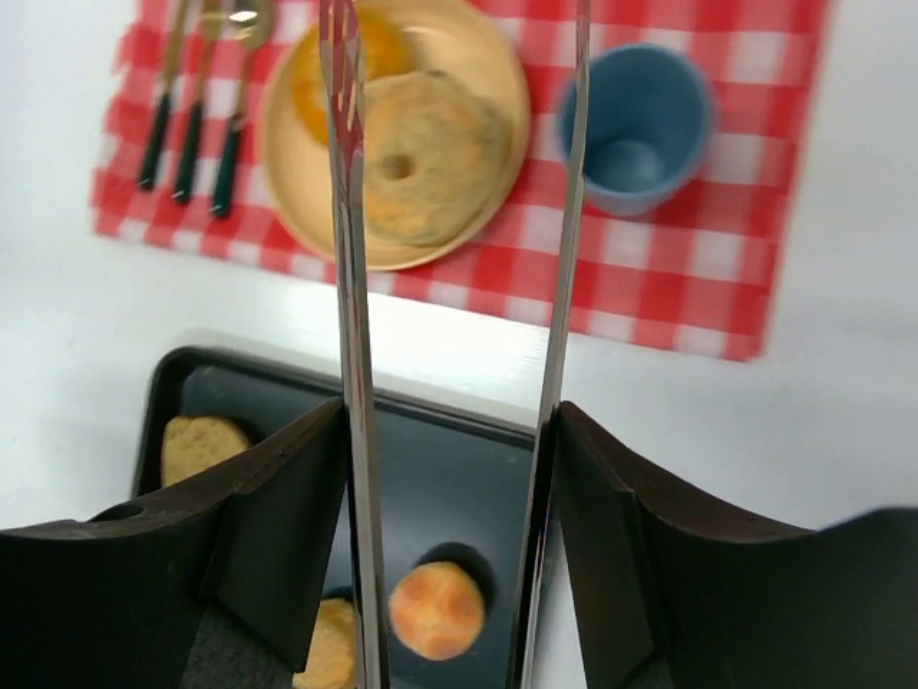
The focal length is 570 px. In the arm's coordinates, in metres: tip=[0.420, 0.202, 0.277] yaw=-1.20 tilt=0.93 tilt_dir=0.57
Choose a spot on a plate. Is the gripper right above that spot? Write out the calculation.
Plate: at (453, 39)
Where the gripper would land: (557, 379)
Offset right in the image ≈ -0.069 m
Offset up in the image ≈ 0.241 m
Image right, in the arm's axes = (cos(yaw), sin(yaw)) = (cos(-1.20), sin(-1.20)) = (0.362, -0.932)
Image up, in the arm's axes = (-sin(yaw), cos(yaw)) = (0.932, 0.362)
Move = offset right × image right + offset up × image up = -0.069 × (0.362, -0.932) + 0.241 × (0.932, 0.362) = (0.200, 0.152) m
New position = tip + move = (0.420, 0.202) + (0.200, 0.152) = (0.620, 0.354) m
Distance to move = √(0.200² + 0.152²) = 0.251 m
Lined up (within 0.02 m)? 0.251 ≥ 0.02, so no
